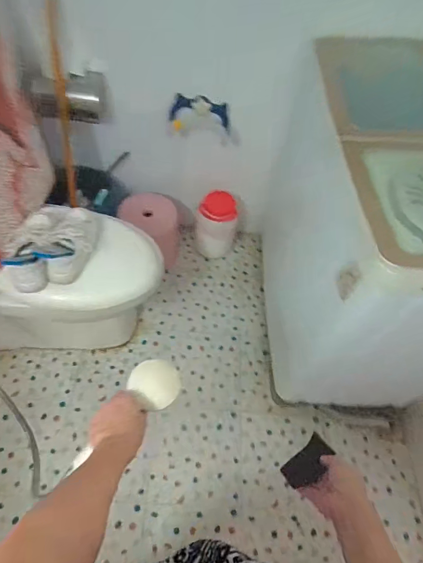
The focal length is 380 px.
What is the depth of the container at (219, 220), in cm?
162.4
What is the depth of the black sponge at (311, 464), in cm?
66.9
